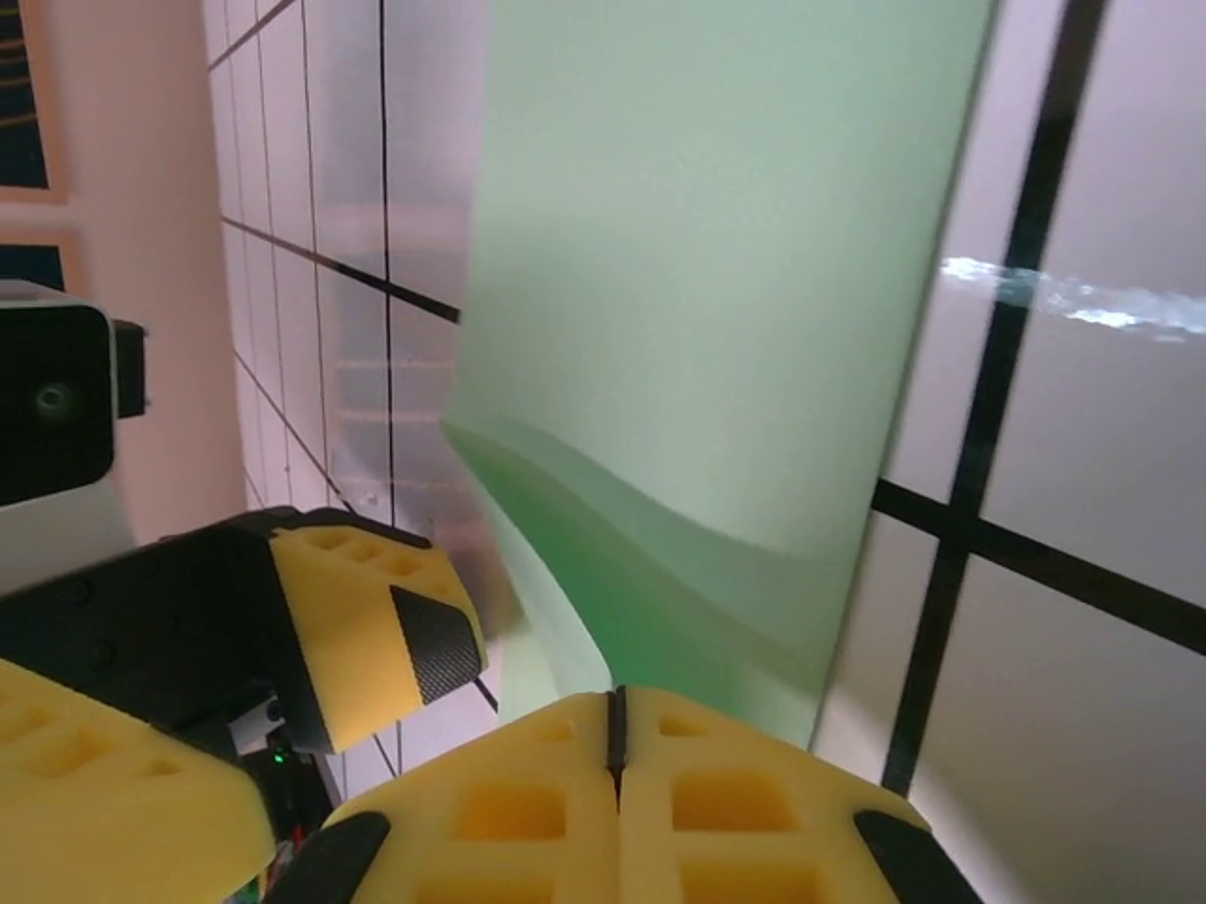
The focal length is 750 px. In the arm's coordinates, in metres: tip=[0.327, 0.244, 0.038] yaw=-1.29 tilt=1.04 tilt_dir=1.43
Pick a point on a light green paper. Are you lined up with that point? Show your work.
Light green paper: at (713, 183)
Spot straight below the gripper: (775, 683)
Gap right in the picture ≈ -0.009 m
Gap up in the picture ≈ 0.071 m
Picture right, in the arm's axes = (cos(yaw), sin(yaw)) = (cos(-1.29), sin(-1.29)) = (0.277, -0.961)
Picture up, in the arm's axes = (-sin(yaw), cos(yaw)) = (0.961, 0.277)
Move = gap right * picture right + gap up * picture up = -0.009 * (0.277, -0.961) + 0.071 * (0.961, 0.277) = (0.066, 0.028) m
Target = tip + move = (0.327, 0.244) + (0.066, 0.028) = (0.393, 0.272) m
Distance to move = sqrt(0.066^2 + 0.028^2) = 0.072 m
Lined up (within 0.02 m)? 0.072 >= 0.02, so no
